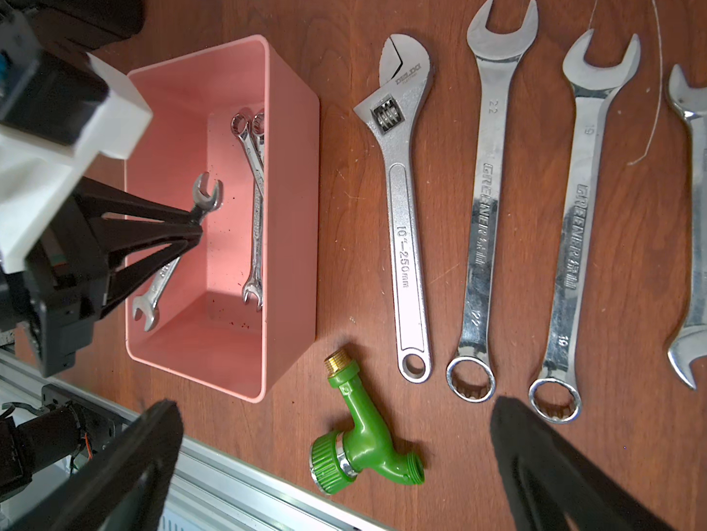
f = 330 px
Question: How would you describe where the green plastic tap is, relative to the fingers, on all three gripper axes?
[A] right by 1.4 cm, then down by 15.4 cm, then forward by 10.2 cm
[B] right by 1.4 cm, then up by 15.4 cm, then forward by 10.2 cm
Answer: [A]

